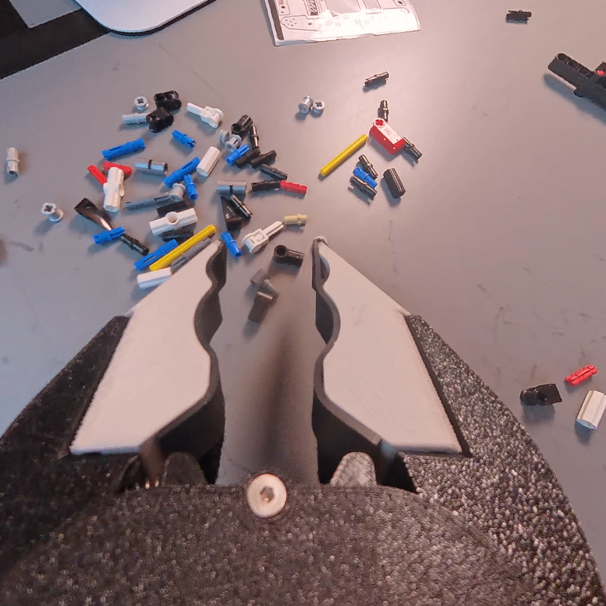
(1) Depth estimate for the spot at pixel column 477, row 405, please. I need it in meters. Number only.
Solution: 0.076
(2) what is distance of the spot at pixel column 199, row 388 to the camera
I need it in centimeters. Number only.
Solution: 7.3
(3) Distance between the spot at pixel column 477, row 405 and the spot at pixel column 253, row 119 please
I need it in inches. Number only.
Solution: 7.7
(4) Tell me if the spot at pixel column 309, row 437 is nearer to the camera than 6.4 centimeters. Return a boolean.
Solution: False
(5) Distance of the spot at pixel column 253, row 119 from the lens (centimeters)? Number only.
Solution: 20.1
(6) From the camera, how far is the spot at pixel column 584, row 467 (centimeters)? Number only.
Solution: 16.7
